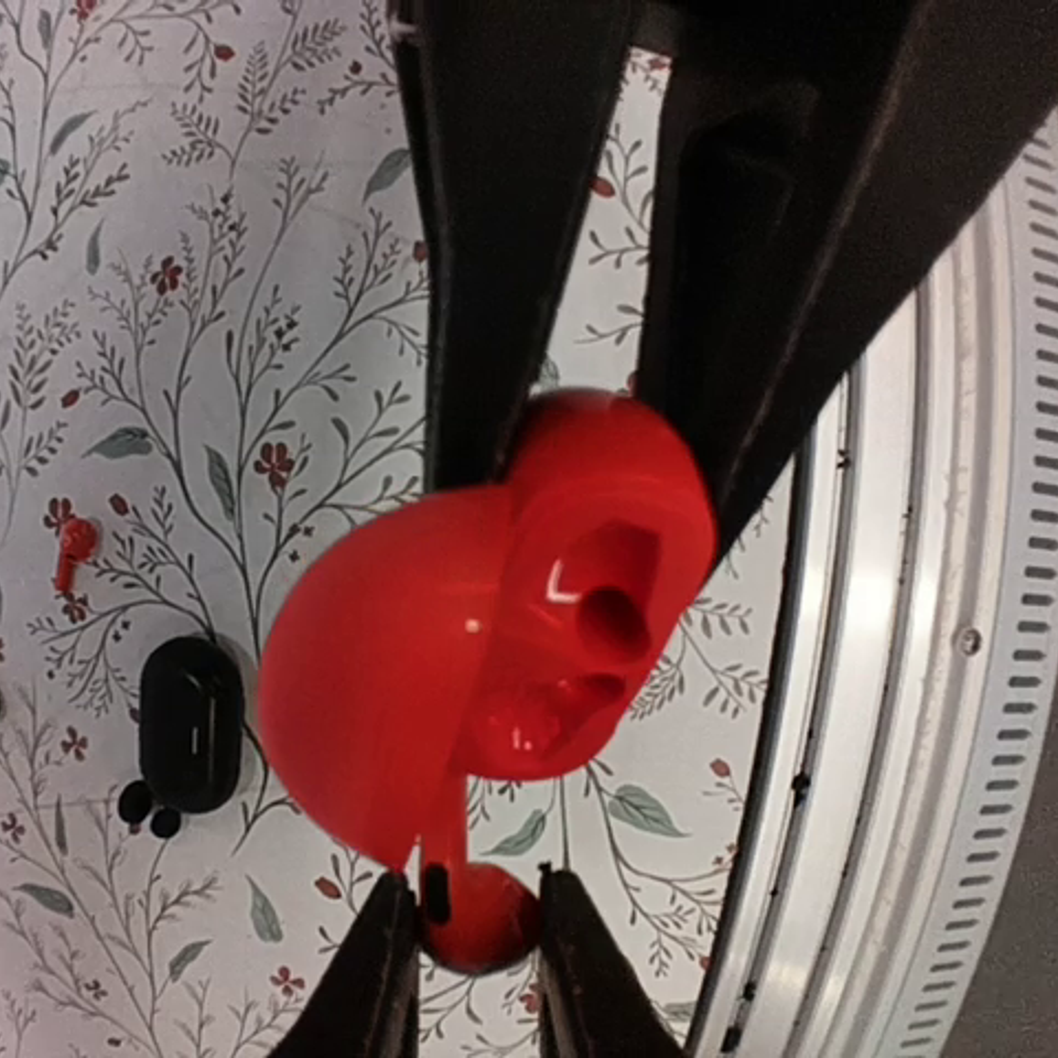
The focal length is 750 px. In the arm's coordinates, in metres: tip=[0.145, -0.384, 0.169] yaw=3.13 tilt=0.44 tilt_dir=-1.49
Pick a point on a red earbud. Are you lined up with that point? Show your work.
Red earbud: pixel (483, 922)
Spot straight below the gripper: (501, 663)
Gap right in the picture ≈ 0.002 m
Gap up in the picture ≈ 0.005 m (measured in the arm's xy plane; from this camera angle, the point appears below the landing spot)
Picture right, in the arm's axes = (cos(yaw), sin(yaw)) = (cos(3.13), sin(3.13)) = (-1.000, 0.012)
Picture up, in the arm's axes = (-sin(yaw), cos(yaw)) = (-0.012, -1.000)
Move = gap right * picture right + gap up * picture up = 0.002 * (-1.000, 0.012) + 0.005 * (-0.012, -1.000) = (-0.002, -0.005) m
New position = tip + move = (0.145, -0.384) + (-0.002, -0.005) = (0.143, -0.389) m
Distance to move = sqrt((-0.002)^2 + (-0.005)^2) = 0.005 m
Lined up (within 0.02 m)? 0.005 < 0.02, so yes
